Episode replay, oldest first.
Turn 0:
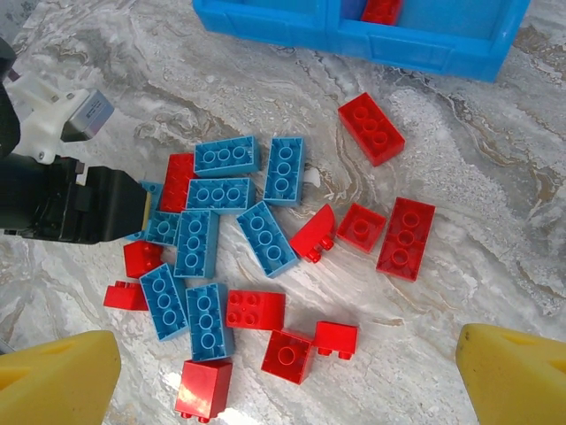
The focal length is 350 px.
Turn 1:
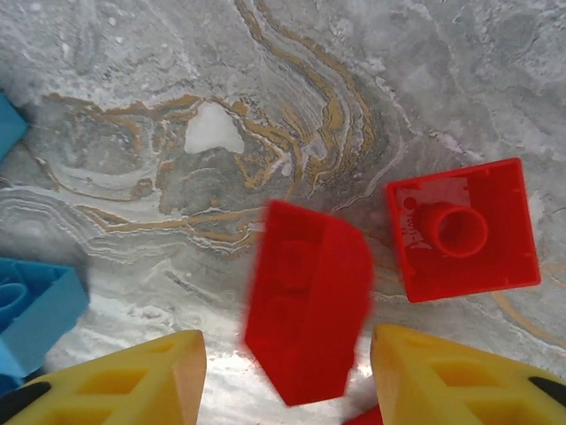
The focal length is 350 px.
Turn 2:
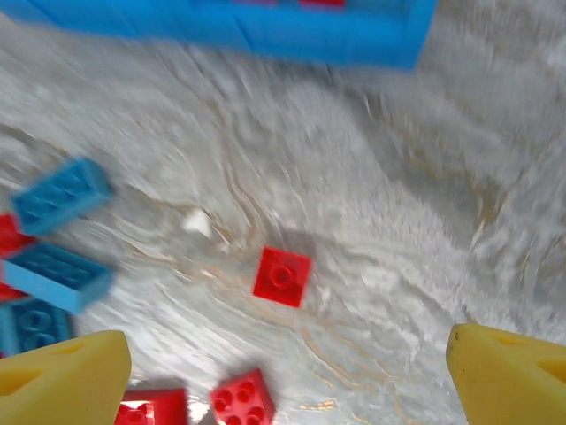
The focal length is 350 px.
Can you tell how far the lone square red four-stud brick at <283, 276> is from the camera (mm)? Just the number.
216

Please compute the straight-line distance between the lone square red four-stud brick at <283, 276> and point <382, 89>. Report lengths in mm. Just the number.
150

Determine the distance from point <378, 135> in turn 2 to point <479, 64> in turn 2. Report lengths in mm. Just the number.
86

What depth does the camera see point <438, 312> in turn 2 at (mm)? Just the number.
221

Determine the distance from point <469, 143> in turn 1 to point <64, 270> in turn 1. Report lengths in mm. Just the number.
143

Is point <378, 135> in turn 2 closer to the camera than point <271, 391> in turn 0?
Yes.

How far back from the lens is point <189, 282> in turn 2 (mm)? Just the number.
247

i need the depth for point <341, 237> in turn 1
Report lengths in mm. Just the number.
81

